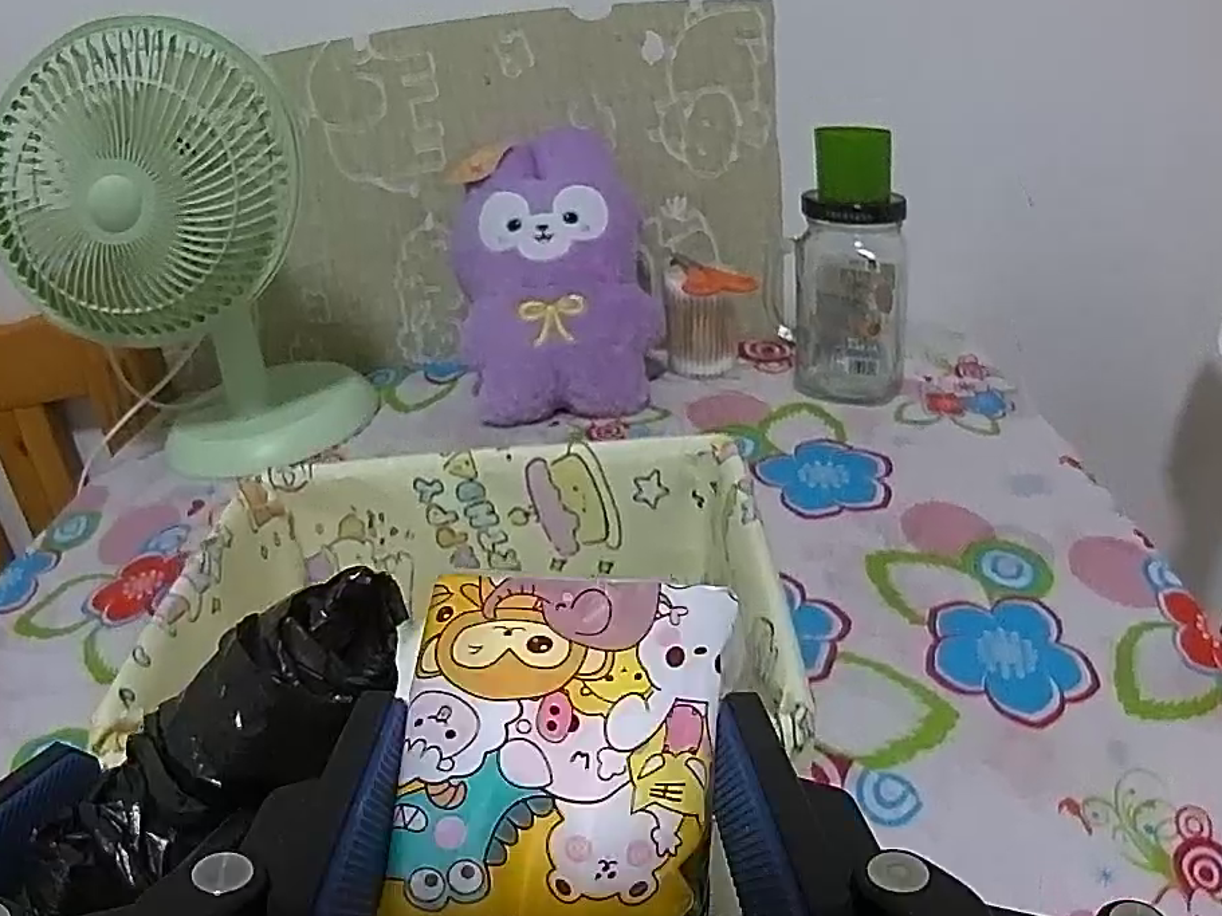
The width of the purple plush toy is 0.12m.
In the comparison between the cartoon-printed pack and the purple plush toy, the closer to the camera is the cartoon-printed pack.
